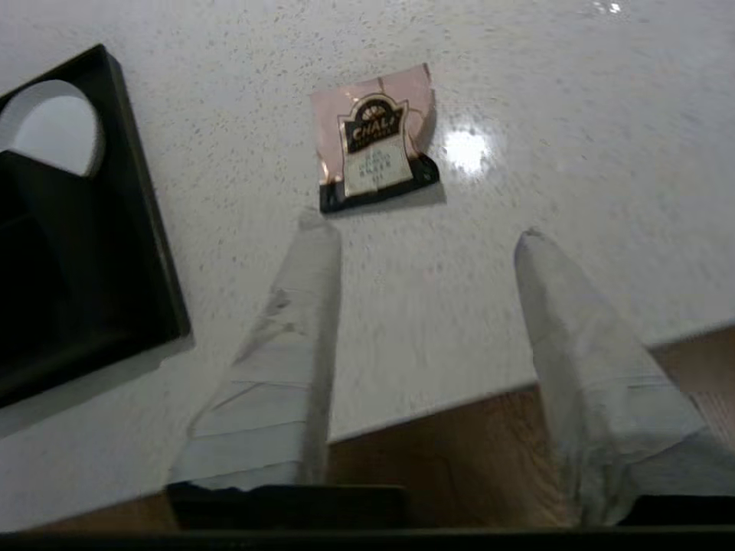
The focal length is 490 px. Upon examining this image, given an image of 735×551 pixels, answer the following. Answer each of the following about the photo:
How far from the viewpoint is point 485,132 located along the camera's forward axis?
308 millimetres

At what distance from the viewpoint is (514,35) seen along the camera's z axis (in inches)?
12.10

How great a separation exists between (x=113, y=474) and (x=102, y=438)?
0.089ft

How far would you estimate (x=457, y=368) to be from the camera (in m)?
0.302

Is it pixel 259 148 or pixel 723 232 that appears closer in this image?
pixel 723 232

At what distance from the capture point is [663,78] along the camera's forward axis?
0.282 m

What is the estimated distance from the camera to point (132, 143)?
1.217ft

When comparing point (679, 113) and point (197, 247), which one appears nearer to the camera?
point (679, 113)

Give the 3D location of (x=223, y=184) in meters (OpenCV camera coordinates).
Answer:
(-0.102, -0.064, 0.355)

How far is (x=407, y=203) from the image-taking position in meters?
0.319

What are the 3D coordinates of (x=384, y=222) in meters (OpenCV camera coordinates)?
(0.011, -0.034, 0.322)

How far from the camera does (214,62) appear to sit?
364 mm

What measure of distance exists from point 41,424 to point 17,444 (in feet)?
0.082

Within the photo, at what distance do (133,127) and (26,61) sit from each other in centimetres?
12.5

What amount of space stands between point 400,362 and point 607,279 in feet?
0.440

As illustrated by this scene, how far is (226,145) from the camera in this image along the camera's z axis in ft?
1.169

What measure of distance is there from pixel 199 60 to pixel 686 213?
0.344 metres

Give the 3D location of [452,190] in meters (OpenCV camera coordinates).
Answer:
(0.054, -0.054, 0.311)

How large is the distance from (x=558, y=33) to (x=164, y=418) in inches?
14.42

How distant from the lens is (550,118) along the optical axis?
0.298 metres

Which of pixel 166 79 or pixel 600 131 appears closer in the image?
pixel 600 131
